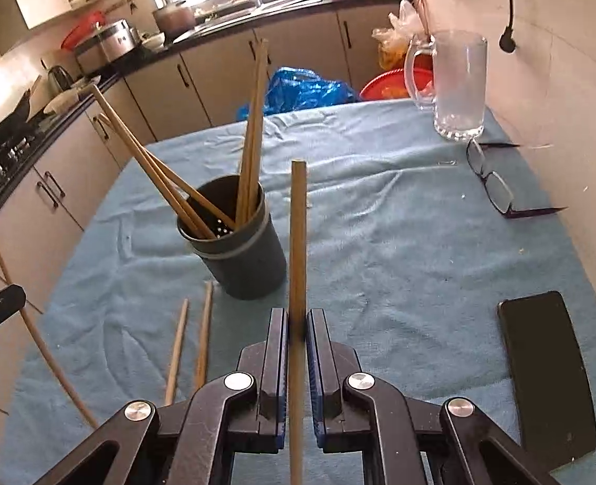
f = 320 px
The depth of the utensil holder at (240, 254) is 11 in.
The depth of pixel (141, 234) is 17 in.
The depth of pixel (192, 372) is 11 in.
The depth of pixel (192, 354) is 12 in.
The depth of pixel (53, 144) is 37 in.
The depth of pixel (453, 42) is 13 in.
